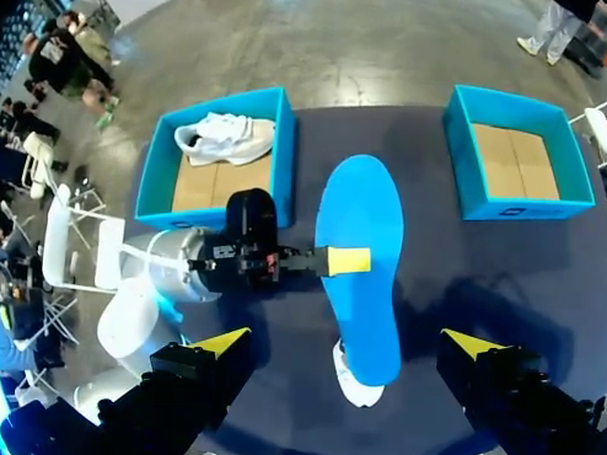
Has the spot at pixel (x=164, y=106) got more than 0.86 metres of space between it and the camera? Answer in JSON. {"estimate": true}
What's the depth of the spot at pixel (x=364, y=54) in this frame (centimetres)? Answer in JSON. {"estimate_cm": 166.1}
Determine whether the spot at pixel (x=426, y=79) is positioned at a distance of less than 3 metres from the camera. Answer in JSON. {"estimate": true}
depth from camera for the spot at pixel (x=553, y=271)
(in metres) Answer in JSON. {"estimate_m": 0.433}
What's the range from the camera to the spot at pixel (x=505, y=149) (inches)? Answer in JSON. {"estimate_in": 20.9}
